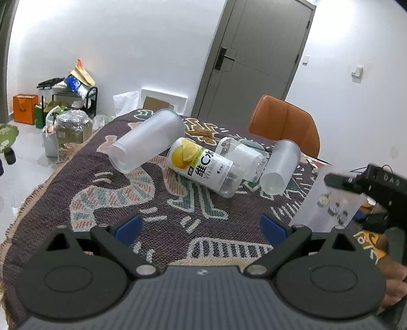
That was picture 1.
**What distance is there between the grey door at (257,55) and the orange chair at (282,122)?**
39.5 in

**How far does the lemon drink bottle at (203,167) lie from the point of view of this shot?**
11.8 in

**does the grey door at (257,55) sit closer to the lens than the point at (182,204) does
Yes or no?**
no

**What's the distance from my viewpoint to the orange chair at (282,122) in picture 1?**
35.6 in

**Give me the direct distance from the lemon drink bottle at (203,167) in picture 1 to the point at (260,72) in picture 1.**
65.8 in

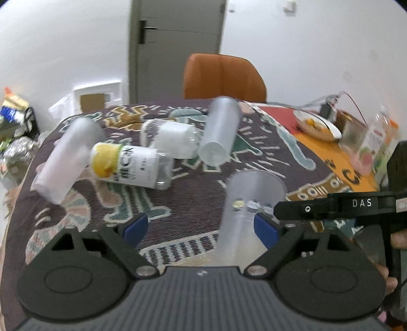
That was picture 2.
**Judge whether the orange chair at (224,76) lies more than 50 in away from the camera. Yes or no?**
no

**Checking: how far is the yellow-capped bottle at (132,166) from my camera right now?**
9.9 in

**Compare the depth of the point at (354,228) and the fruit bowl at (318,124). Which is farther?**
the fruit bowl at (318,124)

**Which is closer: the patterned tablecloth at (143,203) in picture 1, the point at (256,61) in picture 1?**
the patterned tablecloth at (143,203) in picture 1

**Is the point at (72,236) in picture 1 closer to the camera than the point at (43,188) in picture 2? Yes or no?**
yes

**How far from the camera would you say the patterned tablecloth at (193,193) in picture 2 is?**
11.6 in

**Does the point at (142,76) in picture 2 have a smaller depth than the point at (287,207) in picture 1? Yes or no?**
no

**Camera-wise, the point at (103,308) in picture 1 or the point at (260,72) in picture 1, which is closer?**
the point at (103,308) in picture 1

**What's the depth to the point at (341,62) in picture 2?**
24.9 in

